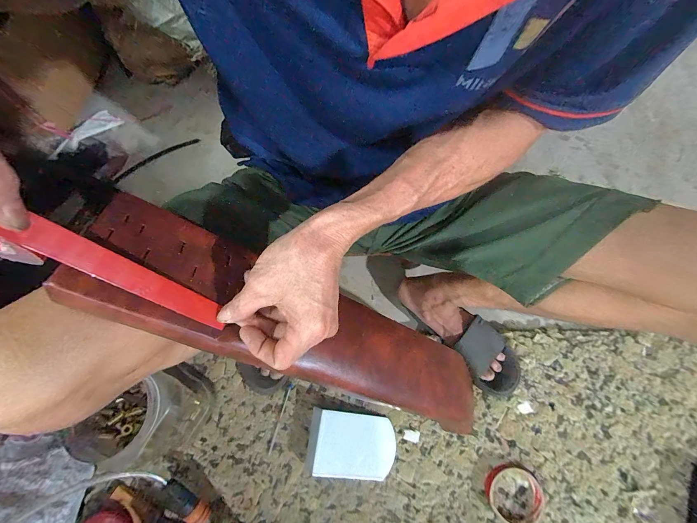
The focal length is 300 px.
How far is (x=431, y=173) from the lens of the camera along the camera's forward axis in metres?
0.276

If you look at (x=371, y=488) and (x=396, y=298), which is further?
(x=396, y=298)

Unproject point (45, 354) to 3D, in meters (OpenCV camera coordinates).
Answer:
(-0.229, 0.070, 0.227)

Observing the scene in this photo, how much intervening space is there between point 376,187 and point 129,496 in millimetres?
622

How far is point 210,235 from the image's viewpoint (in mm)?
299

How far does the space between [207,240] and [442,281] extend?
407mm

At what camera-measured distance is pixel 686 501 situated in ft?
1.671

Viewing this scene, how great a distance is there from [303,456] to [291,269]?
0.445m

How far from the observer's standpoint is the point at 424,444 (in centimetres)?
53.3

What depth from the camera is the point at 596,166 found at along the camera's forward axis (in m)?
0.824

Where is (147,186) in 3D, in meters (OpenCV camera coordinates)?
(-0.502, -0.187, 0.752)

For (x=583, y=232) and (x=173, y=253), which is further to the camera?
(x=583, y=232)

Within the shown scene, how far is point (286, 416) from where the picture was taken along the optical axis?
0.541 metres

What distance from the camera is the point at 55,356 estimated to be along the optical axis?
0.757 ft

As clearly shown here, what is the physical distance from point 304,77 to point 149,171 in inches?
27.72

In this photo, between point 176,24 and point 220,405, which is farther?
point 176,24

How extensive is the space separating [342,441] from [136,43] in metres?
1.116

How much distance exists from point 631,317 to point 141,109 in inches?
45.11

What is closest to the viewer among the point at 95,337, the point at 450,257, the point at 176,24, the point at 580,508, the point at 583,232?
the point at 95,337

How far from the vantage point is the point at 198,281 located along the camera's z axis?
0.275 meters

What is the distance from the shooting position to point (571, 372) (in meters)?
0.583

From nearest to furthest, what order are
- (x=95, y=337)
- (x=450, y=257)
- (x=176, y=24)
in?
(x=95, y=337) < (x=450, y=257) < (x=176, y=24)

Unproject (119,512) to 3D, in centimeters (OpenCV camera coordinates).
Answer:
(-36.1, 39.5, 47.4)
